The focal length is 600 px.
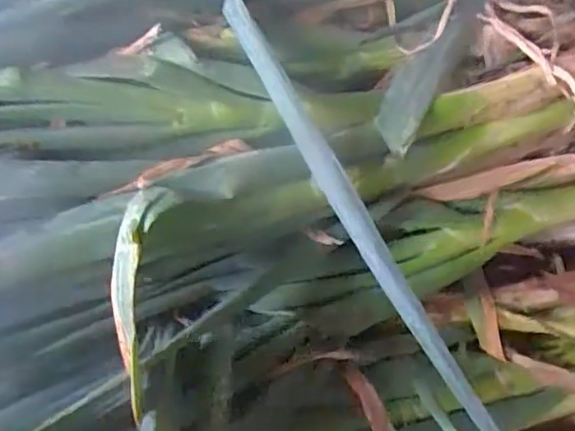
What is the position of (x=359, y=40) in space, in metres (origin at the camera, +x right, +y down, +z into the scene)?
(0.056, -0.138, 0.480)

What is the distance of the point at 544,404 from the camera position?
1.616 feet

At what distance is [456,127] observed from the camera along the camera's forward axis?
44.2 centimetres

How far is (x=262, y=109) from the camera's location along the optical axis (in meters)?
0.459

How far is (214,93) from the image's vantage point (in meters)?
0.446

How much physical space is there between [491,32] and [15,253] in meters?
0.400

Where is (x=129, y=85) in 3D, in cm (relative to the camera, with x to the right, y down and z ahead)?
(-11.4, -9.4, 43.4)

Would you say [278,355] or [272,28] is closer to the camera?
[278,355]

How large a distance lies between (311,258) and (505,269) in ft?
0.644

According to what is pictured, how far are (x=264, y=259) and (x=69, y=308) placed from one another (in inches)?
5.58

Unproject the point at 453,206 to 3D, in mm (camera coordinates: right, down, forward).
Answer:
(127, -7, 463)

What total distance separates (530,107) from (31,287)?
0.377 metres

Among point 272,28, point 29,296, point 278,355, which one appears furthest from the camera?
point 272,28

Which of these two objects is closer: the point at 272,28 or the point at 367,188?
the point at 367,188

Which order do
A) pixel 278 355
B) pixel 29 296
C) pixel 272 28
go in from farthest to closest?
pixel 272 28, pixel 278 355, pixel 29 296

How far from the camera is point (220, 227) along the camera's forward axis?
41.4 cm

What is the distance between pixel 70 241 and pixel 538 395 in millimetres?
384

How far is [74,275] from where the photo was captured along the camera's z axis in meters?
0.399

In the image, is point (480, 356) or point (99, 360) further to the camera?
point (480, 356)

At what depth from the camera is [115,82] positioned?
1.418 ft

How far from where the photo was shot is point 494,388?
48.3 centimetres

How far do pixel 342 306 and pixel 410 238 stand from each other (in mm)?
73

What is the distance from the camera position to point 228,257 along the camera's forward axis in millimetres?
439
